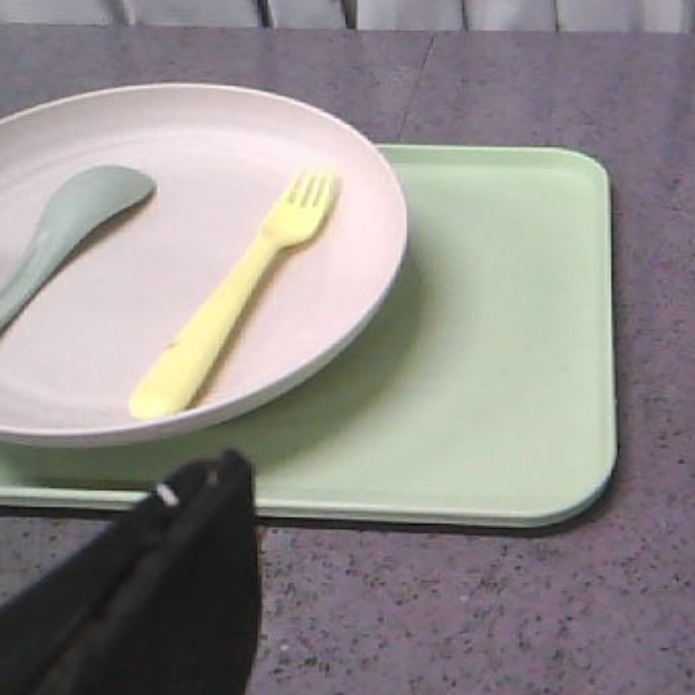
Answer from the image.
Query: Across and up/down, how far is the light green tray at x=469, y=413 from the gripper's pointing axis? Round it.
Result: The gripper should go 2 cm to the left and 14 cm down.
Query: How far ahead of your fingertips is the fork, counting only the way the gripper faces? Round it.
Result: Around 39 cm forward.
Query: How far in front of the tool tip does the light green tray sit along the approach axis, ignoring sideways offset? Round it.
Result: 26 cm along the approach axis.
